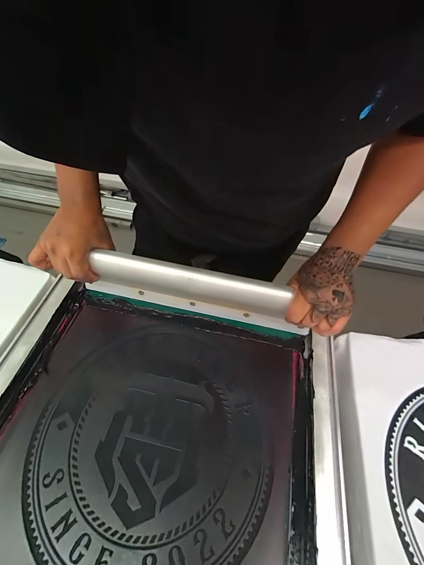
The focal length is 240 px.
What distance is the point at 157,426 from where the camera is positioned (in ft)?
1.21

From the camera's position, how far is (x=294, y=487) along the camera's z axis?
33.3cm

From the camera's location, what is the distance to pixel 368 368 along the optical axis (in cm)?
43.3

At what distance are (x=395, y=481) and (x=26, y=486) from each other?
0.50 metres

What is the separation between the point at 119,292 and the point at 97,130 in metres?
0.28

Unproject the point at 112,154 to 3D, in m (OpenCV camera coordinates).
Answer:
(-0.091, -0.116, 0.222)

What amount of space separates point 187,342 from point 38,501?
0.28 metres

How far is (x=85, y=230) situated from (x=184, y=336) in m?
0.23

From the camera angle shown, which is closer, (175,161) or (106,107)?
(106,107)

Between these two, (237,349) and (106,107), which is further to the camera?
(237,349)

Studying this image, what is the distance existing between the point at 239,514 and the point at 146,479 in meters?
0.13

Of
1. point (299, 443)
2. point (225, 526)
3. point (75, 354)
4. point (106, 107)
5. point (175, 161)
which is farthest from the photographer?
point (75, 354)

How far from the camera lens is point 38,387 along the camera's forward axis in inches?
15.28

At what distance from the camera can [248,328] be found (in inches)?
17.40

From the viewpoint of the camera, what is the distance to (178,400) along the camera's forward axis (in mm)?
388

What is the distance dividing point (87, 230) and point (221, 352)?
0.29m

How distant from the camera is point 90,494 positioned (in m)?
0.32

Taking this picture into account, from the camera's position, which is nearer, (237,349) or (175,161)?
(175,161)

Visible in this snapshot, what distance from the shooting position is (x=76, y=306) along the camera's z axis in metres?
0.46

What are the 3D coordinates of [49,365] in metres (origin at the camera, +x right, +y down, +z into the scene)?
(-0.272, 0.139, 0.408)

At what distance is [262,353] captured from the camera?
1.417 ft

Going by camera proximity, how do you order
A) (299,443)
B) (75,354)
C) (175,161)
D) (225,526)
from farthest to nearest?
(75,354) → (299,443) → (225,526) → (175,161)

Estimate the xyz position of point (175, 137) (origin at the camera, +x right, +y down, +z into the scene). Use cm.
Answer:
(-3.6, -14.4, 24.3)
